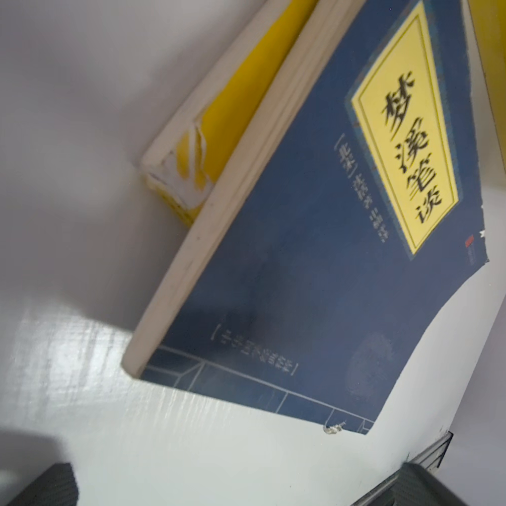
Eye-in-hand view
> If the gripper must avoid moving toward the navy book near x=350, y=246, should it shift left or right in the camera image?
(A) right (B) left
(B)
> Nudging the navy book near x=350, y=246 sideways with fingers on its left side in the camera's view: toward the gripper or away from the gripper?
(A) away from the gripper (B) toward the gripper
(A)
